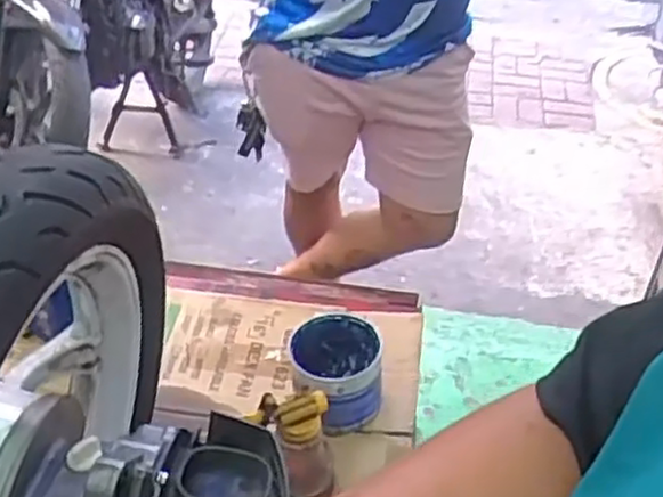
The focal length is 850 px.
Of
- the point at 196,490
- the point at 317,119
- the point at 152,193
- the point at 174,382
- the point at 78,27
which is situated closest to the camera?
the point at 196,490

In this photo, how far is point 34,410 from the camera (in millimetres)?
588

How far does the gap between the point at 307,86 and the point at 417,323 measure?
19.75 inches

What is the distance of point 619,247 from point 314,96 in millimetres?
1503

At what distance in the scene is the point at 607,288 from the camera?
7.791ft

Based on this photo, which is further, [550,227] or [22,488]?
[550,227]

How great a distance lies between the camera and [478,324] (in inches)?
84.50

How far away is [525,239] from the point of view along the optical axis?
256.3cm

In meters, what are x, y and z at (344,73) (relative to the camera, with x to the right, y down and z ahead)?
(0.020, -0.282, 1.382)

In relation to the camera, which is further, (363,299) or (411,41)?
(411,41)

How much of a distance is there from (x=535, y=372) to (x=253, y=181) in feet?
3.704

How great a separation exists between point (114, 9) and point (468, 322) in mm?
1316

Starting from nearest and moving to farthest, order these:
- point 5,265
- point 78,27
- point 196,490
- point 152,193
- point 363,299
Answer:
point 5,265
point 196,490
point 363,299
point 78,27
point 152,193

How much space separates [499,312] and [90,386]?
1649 millimetres

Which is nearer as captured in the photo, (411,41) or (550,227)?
(411,41)

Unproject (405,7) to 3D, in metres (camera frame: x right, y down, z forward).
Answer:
(0.114, -0.369, 1.315)

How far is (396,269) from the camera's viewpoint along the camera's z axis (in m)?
2.366

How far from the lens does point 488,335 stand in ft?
6.869

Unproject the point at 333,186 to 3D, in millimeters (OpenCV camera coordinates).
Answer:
(5, -122, 1674)

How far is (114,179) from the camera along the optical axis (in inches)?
22.35

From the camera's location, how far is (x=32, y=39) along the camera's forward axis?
2.039 metres

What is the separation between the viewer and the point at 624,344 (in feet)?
1.354

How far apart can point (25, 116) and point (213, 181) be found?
0.701m
